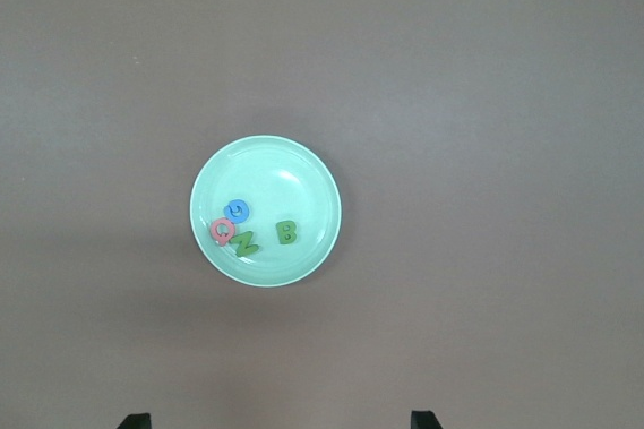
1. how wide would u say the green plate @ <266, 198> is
approx. 19.8 cm
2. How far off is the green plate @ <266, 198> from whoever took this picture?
approx. 59.2 cm
